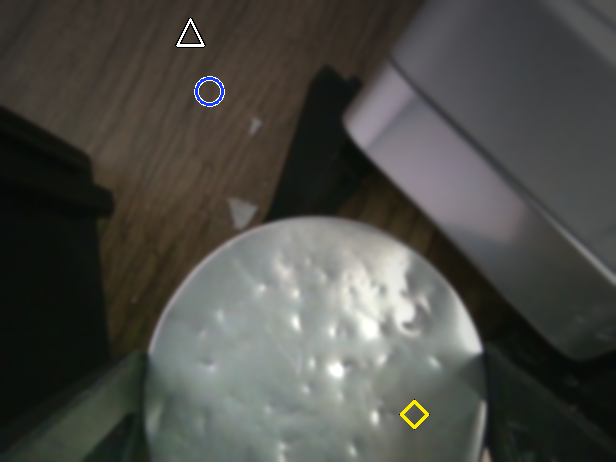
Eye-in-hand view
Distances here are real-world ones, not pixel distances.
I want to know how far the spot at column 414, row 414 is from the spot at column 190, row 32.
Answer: About 0.186 m apart.
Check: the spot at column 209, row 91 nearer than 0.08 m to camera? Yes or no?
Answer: No.
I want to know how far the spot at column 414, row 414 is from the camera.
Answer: Close to 0.086 m.
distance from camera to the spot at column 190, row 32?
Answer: Approximately 0.179 m.
